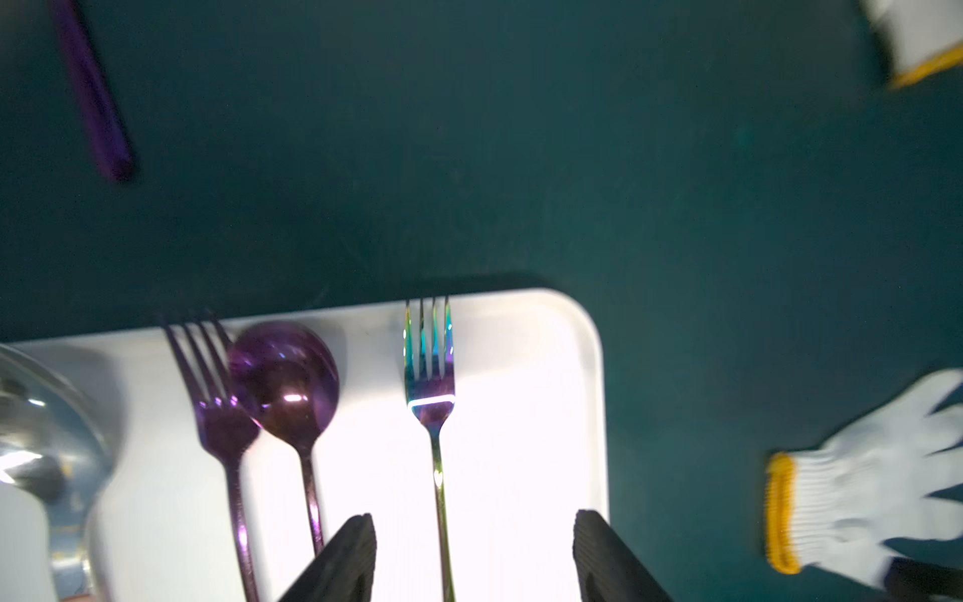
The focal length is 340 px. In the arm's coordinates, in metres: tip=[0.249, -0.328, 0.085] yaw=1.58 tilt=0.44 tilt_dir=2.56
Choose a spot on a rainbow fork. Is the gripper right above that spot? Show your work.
Rainbow fork: pixel (429, 375)
Spot straight below the gripper: (441, 405)
Offset right in the picture ≈ -0.005 m
Offset up in the picture ≈ 0.014 m
Picture right, in the arm's axes = (cos(yaw), sin(yaw)) = (cos(1.58), sin(1.58)) = (-0.009, 1.000)
Picture up, in the arm's axes = (-sin(yaw), cos(yaw)) = (-1.000, -0.009)
Move = offset right × picture right + offset up × picture up = -0.005 × (-0.009, 1.000) + 0.014 × (-1.000, -0.009) = (-0.014, -0.005) m
New position = tip + move = (0.249, -0.328) + (-0.014, -0.005) = (0.235, -0.333) m
Length of the move = √((-0.014)² + (-0.005)²) = 0.015 m
Lined up (within 0.02 m)? 0.015 < 0.02, so yes
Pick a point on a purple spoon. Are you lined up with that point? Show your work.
Purple spoon: pixel (287, 380)
Spot straight below the gripper: (441, 405)
Offset right in the picture ≈ -0.063 m
Offset up in the picture ≈ 0.021 m
Picture right, in the arm's axes = (cos(yaw), sin(yaw)) = (cos(1.58), sin(1.58)) = (-0.009, 1.000)
Picture up, in the arm's axes = (-sin(yaw), cos(yaw)) = (-1.000, -0.009)
Move = offset right × picture right + offset up × picture up = -0.063 × (-0.009, 1.000) + 0.021 × (-1.000, -0.009) = (-0.020, -0.063) m
New position = tip + move = (0.249, -0.328) + (-0.020, -0.063) = (0.229, -0.391) m
Length of the move = √((-0.020)² + (-0.063)²) = 0.066 m
Lined up (within 0.02 m)? 0.066 ≥ 0.02, so no
